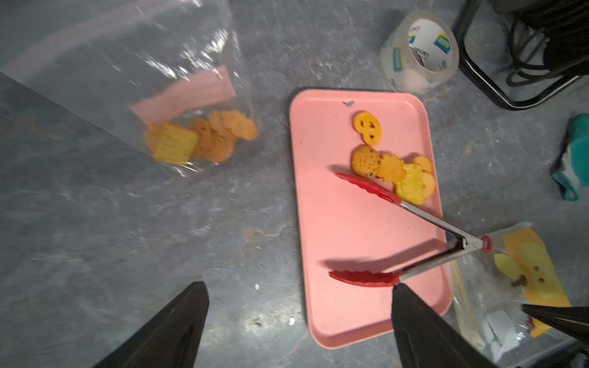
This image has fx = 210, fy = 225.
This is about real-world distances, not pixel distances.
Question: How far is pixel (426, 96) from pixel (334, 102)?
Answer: 172 mm.

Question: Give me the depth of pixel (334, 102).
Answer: 296 mm.

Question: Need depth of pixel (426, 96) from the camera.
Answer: 344 mm.

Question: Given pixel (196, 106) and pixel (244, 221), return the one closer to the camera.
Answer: Pixel (196, 106).

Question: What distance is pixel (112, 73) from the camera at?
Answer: 158 mm.

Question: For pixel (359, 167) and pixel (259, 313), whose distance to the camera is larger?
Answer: Pixel (359, 167).

